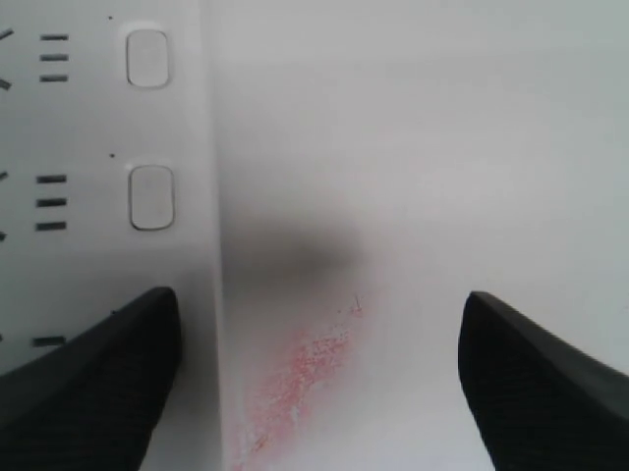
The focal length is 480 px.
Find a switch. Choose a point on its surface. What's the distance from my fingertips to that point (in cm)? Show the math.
Where the fingertips would meet: pixel (319, 351), depth ≈ 12.0 cm
Switch: pixel (151, 186), depth ≈ 13.0 cm
Forward = object depth - fingertip depth = 13.0 - 12.0 = 1.0 cm
Right of the fingertips ≈ -4.5 cm
Down from the fingertips ≈ -4.1 cm
Total distance = √(forward² + right² + down²) = √(1.0² + (-4.5)² + (-4.1)²) = 6.2 cm
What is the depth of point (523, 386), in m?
0.079
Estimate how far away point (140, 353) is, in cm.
8.5
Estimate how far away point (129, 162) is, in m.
0.131
